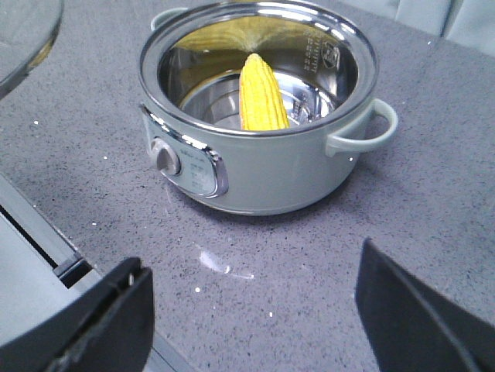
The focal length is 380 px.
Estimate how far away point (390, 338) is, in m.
0.093
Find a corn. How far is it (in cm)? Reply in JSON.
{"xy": [264, 112], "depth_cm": 38.4}
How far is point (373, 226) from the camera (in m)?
0.411
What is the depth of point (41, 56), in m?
0.251
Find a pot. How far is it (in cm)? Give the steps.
Pixel: (237, 170)
Opposite edges: (142, 112), (386, 103)
Apparent size = √((386 - 142)² + (112 - 103)²) = 244 px
Actual size ≈ 22.7 cm
Depth = focal length × actual size / apparent size = 380 × 22.7 / 244 = 35.4 cm
